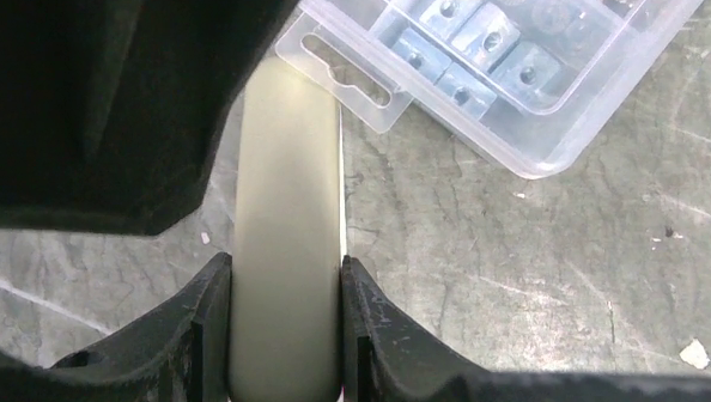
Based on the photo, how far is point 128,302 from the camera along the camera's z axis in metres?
0.174

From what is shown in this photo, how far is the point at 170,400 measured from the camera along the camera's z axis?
6.6 centimetres

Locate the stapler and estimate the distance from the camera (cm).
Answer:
[285, 195], 13.2 cm

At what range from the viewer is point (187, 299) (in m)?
0.099

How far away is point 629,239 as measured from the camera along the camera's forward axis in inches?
7.17

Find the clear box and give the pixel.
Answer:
(573,135)

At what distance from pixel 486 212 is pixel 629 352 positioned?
6.9cm

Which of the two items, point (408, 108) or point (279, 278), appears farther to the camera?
point (408, 108)

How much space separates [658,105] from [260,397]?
0.518ft

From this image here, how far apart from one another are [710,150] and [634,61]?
0.067 metres

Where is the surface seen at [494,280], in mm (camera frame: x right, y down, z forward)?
(47, 27, 181)

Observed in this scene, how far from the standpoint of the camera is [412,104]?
0.175 metres

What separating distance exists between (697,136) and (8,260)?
23.9cm

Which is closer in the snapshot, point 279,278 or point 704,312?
point 279,278

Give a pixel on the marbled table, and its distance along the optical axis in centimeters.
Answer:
(585, 303), 18.3 centimeters

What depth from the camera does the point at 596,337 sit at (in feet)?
0.603

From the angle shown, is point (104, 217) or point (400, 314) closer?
point (104, 217)

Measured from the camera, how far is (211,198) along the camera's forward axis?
0.572 ft

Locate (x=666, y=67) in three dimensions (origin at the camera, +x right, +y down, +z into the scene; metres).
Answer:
(0.103, -0.044, 0.179)

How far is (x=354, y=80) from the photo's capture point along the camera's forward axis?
17.3 cm
